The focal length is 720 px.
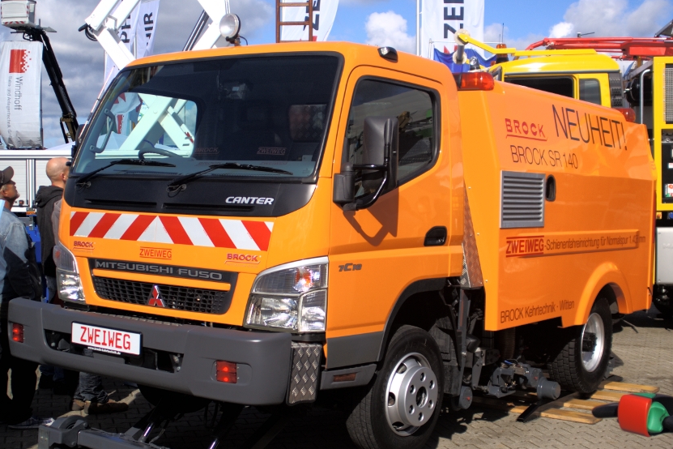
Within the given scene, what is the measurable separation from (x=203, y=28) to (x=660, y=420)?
854 centimetres

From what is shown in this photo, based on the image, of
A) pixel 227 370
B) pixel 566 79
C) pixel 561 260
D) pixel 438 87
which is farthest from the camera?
pixel 566 79

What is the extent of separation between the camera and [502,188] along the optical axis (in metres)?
5.15

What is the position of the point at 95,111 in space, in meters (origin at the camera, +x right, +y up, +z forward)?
(-1.67, 0.79, 5.05)

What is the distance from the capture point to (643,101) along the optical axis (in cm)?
990

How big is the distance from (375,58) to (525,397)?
377 centimetres

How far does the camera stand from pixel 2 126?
15082mm

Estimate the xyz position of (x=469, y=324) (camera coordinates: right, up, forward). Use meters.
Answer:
(0.98, -0.74, 5.33)

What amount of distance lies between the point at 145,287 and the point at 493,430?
10.4 feet

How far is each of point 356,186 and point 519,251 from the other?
1.81 meters

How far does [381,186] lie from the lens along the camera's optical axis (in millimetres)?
4115

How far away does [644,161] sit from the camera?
742 centimetres

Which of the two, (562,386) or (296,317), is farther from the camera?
(562,386)

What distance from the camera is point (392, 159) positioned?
4.11m

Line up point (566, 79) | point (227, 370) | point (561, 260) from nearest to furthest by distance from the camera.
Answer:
1. point (227, 370)
2. point (561, 260)
3. point (566, 79)

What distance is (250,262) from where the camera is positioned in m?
3.90

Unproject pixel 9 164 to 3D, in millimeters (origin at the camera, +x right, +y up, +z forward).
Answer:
(-7606, 1382, 16817)

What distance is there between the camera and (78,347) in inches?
172

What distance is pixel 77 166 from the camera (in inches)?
190

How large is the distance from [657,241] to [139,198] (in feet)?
23.5

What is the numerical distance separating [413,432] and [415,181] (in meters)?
1.62

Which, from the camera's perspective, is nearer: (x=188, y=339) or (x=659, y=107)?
(x=188, y=339)
